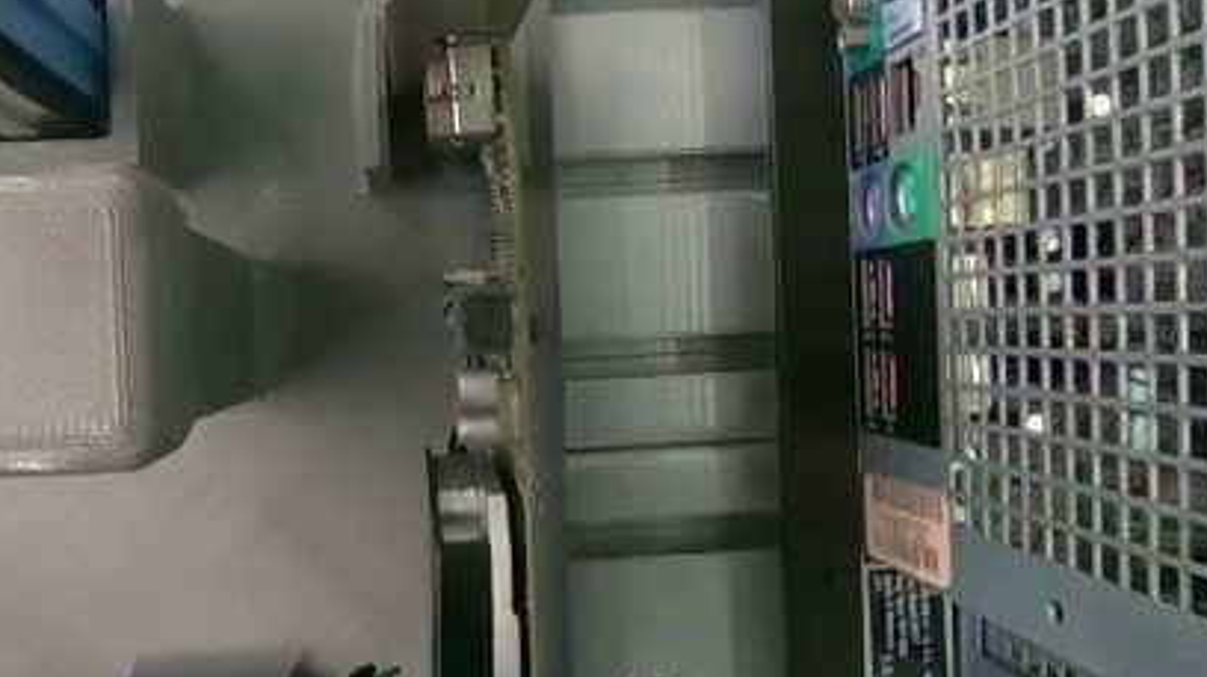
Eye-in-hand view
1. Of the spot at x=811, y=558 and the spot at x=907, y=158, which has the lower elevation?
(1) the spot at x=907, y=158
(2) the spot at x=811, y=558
(2)
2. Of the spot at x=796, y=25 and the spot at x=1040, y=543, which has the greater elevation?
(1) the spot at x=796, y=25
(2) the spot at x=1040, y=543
(2)
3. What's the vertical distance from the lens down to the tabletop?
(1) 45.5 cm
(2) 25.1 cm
(2)
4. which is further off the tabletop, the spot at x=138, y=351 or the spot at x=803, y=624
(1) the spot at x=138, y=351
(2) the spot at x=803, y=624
(1)
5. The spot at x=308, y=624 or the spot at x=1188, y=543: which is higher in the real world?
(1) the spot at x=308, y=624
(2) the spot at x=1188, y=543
(2)
